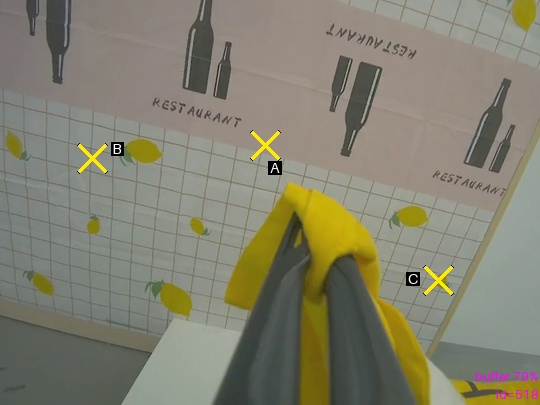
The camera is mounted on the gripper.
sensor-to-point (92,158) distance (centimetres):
60.3
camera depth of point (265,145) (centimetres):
55.7
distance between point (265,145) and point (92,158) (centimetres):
35.9
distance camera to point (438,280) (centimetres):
61.9
